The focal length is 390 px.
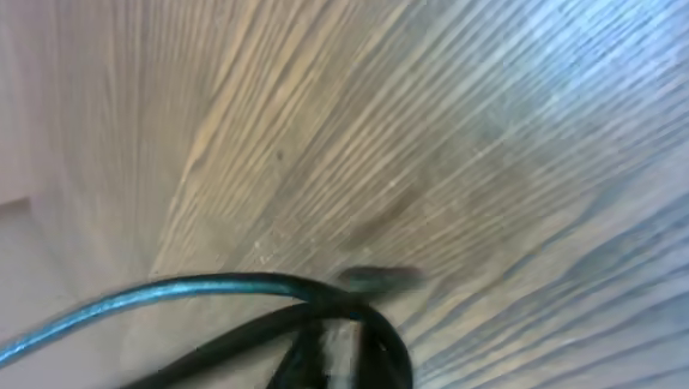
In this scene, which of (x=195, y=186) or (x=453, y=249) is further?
(x=195, y=186)

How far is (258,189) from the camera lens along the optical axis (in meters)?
0.24

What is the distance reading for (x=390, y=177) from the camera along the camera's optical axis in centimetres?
17.3

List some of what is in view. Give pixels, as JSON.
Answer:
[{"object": "cable", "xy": [325, 300]}]

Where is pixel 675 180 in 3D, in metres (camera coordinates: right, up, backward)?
(0.094, 0.004, -0.109)

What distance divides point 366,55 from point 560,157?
83 mm

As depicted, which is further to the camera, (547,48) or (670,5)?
(547,48)

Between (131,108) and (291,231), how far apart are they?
0.628 feet

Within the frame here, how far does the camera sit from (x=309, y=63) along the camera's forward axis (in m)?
0.18

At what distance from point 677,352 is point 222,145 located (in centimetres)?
24.1

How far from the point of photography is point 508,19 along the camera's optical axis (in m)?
0.12

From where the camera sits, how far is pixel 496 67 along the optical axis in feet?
0.42

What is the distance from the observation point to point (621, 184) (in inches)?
4.62

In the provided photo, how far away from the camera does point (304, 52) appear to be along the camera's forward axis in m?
0.18

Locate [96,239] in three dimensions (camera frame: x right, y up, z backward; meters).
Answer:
(-0.345, -0.063, -0.538)

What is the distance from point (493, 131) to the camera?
0.14 meters

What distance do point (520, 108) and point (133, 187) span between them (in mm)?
362

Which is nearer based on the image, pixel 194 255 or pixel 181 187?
pixel 181 187
